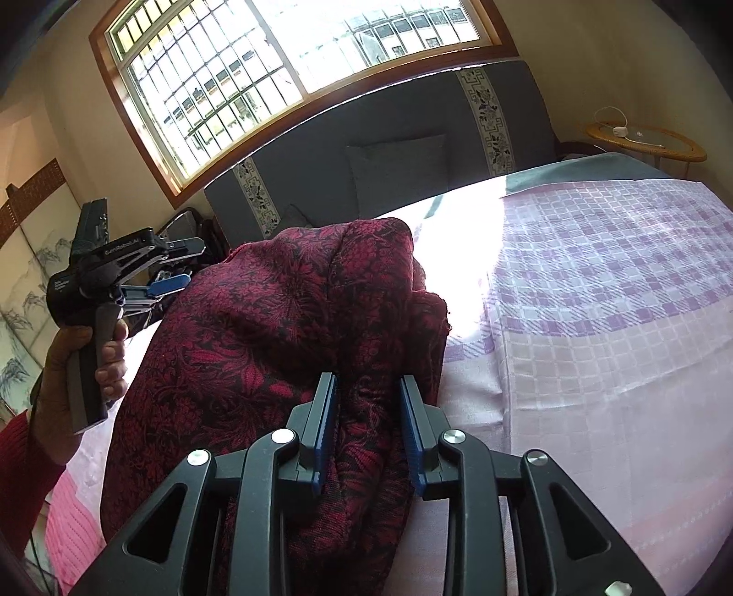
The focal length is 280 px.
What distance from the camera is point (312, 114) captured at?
1028mm

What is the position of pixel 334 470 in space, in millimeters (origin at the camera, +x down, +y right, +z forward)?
(58, -12, 94)

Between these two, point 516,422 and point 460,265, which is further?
point 460,265

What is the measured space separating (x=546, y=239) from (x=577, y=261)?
0.130 feet

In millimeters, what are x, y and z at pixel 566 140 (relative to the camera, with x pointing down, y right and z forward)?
(-708, 819, 784)

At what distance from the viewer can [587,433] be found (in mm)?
97

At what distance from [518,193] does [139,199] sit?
1.977 metres

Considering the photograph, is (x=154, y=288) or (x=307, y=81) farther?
(x=307, y=81)

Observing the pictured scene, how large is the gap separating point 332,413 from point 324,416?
1.0cm

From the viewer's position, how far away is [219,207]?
1193mm

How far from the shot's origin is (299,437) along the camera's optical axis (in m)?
0.078

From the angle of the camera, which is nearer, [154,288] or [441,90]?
[154,288]

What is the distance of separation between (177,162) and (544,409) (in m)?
2.009

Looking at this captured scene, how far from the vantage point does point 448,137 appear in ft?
2.800

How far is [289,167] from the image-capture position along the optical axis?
1.045 meters

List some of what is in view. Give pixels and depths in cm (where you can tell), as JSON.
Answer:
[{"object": "dark red floral garment", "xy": [274, 330], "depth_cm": 13.0}, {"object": "grey sofa", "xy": [412, 151], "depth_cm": 85.7}, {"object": "purple checked bedspread", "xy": [595, 284], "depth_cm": 15.3}, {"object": "barred window", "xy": [274, 59]}, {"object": "pink cloth", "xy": [68, 522]}, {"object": "round wooden side table", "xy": [646, 141]}]

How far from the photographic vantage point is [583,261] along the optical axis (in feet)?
0.564

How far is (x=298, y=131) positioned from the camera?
3.136 ft
